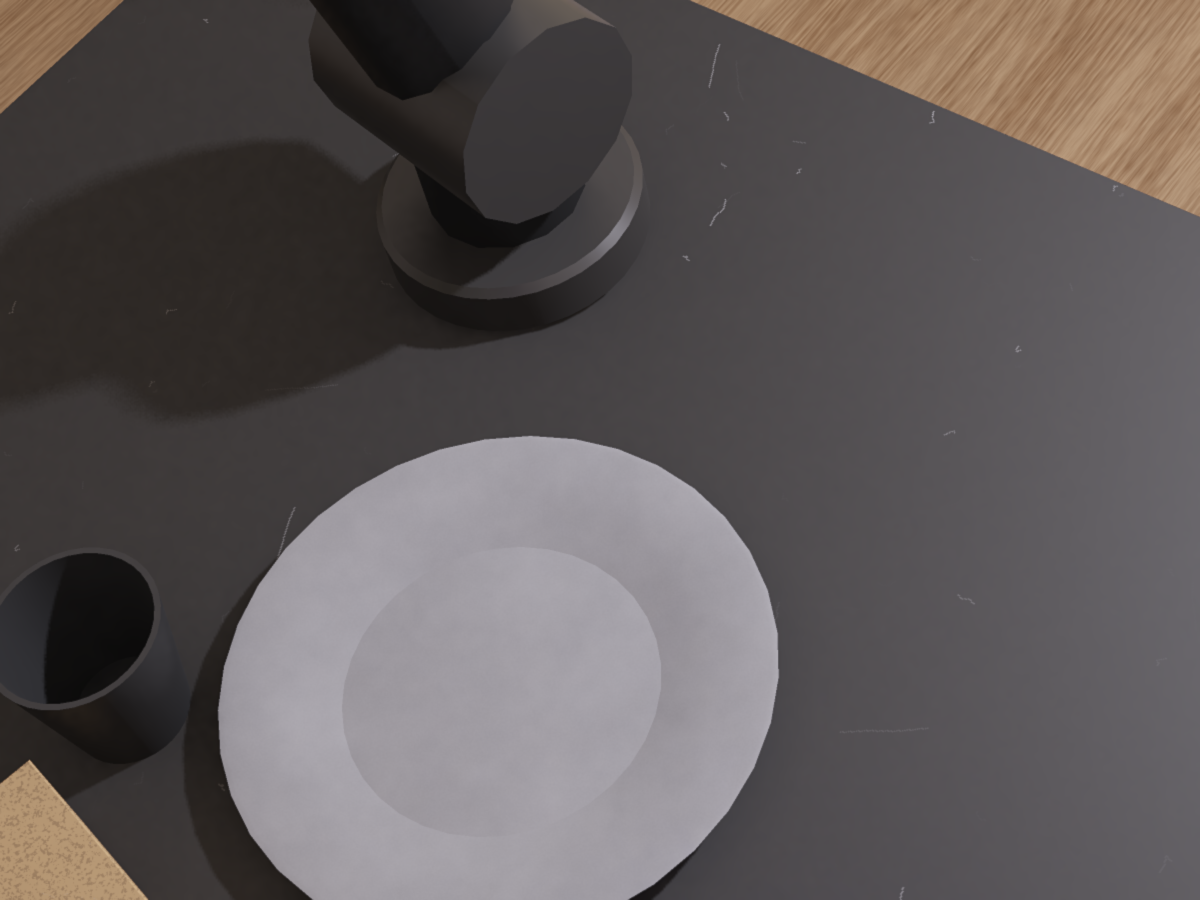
In this image, the depth of pixel (606, 178) is roughly 1134 millimetres.
Along the camera's viewing axis, pixel (1008, 523) is 1017 millimetres out.
The plate at (499, 680) is at a depth of 1011 millimetres.
The segment joining pixel (1091, 14) and the plate at (499, 680) has a length of 1465 millimetres.
Pixel (736, 685) appears at a camera distance of 977 millimetres.
